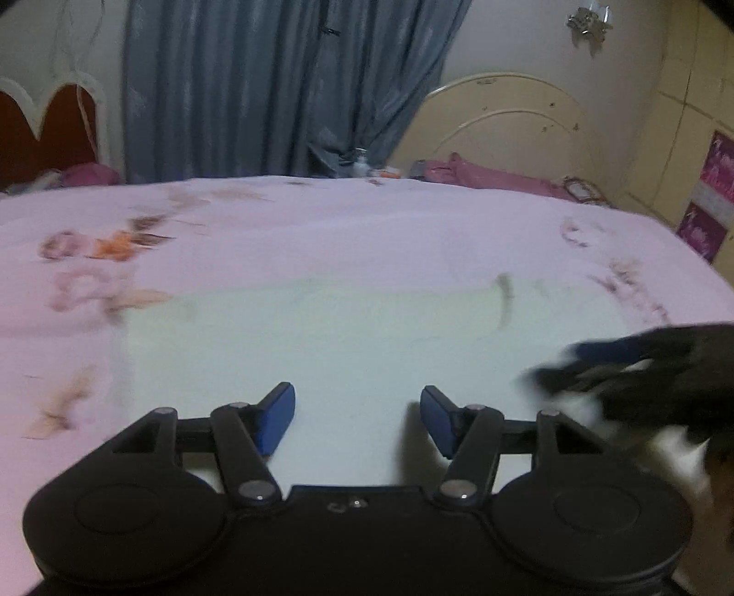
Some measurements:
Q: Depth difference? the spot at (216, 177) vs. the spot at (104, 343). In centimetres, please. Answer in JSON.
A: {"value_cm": 108.6}
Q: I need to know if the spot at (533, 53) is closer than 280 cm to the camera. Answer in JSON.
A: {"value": true}
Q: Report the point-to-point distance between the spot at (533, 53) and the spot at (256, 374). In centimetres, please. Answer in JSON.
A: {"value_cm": 192.8}
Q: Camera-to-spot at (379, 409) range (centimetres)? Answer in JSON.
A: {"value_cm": 16.5}
